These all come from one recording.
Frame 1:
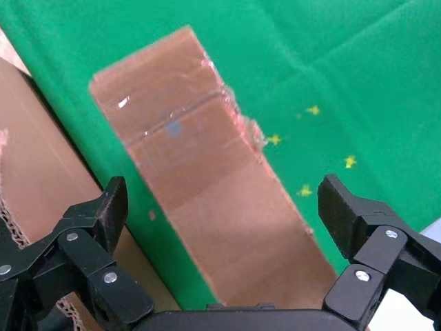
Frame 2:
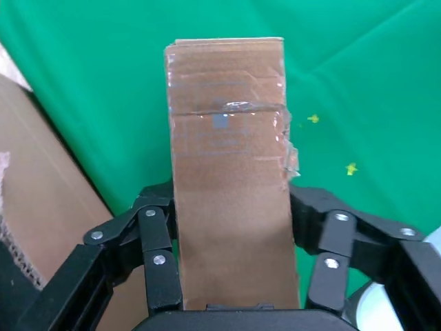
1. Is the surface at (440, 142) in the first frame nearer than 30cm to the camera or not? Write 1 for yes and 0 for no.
0
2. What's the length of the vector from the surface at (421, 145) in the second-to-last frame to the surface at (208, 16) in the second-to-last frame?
approx 32.0cm
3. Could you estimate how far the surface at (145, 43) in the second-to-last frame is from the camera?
I'd say 35.7cm.
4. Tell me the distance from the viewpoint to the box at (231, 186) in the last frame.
Depth: 13.0cm.
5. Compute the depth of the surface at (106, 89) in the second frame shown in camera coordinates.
Depth: 35.8cm.
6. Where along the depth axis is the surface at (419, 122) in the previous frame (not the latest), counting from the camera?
40.3cm or so.
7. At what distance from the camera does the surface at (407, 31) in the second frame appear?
It's roughly 40.0cm from the lens.
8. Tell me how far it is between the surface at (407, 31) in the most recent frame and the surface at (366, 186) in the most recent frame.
Just about 20.8cm.
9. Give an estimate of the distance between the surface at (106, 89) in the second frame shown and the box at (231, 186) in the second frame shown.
I get 28.7cm.
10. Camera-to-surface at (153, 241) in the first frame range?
It's 37.0cm away.
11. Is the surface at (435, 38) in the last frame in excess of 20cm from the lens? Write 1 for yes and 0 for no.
1
